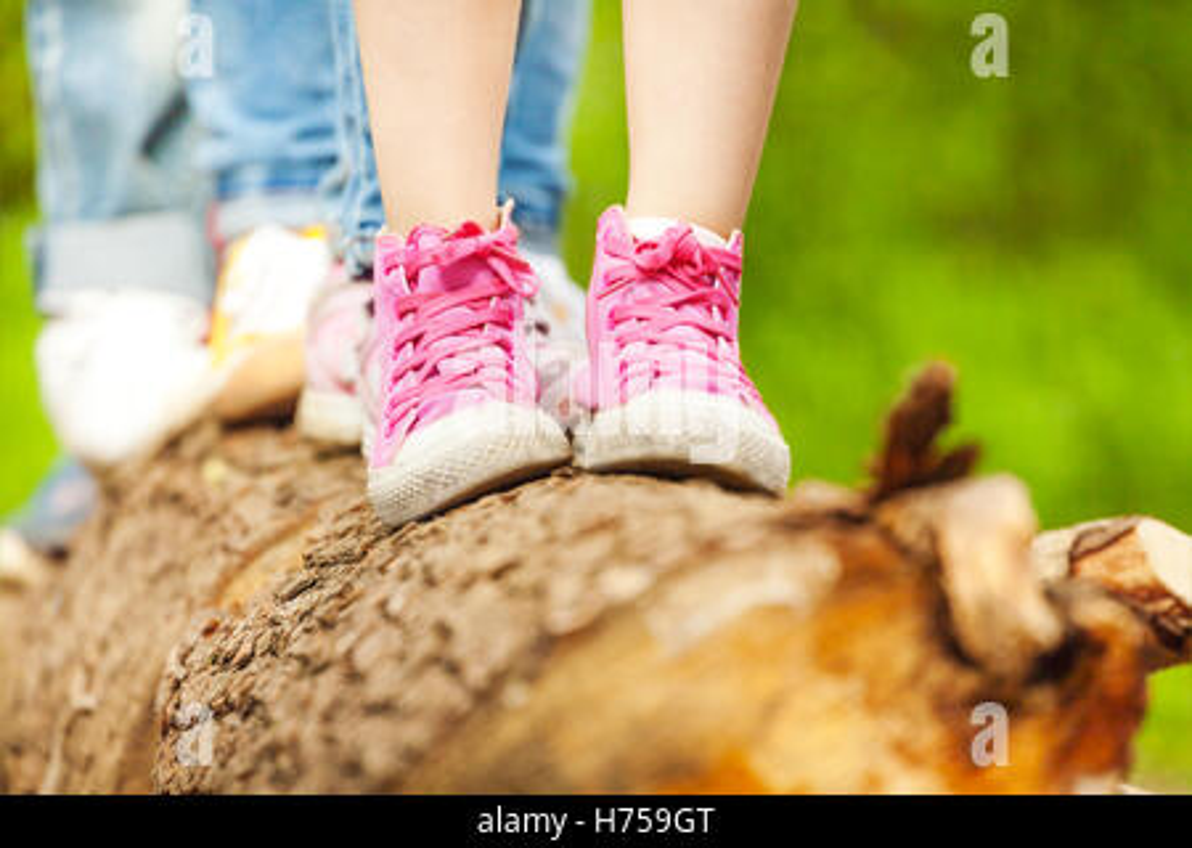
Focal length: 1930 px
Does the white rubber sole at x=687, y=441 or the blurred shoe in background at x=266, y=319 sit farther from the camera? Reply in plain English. That would be the blurred shoe in background.
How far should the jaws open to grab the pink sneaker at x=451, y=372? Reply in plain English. Something like 6.9 cm.
